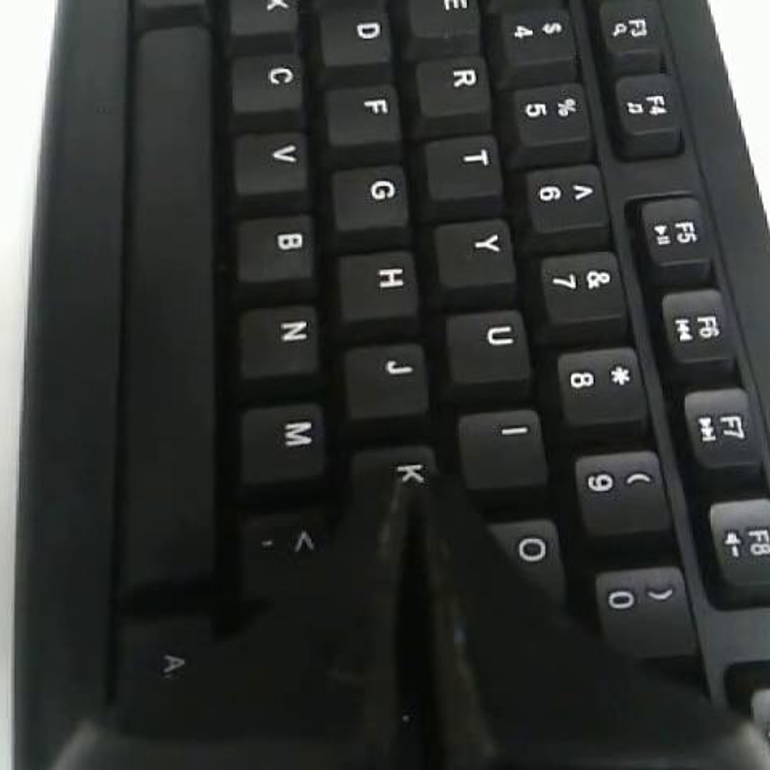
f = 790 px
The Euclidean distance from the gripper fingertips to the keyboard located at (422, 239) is six centimetres.
